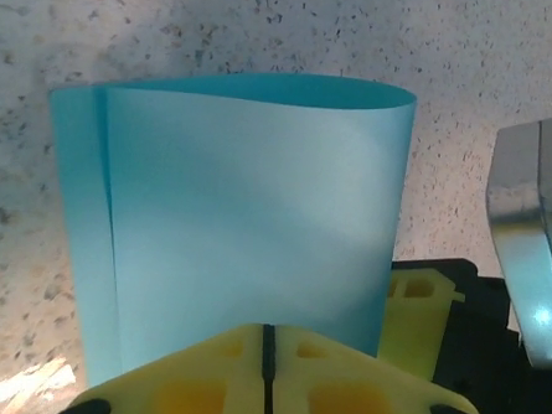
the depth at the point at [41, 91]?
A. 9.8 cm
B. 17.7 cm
A
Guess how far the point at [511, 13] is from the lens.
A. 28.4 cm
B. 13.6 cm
A
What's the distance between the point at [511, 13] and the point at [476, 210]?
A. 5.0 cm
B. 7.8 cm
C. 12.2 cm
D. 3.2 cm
C
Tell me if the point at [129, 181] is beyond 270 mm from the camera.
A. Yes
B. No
B
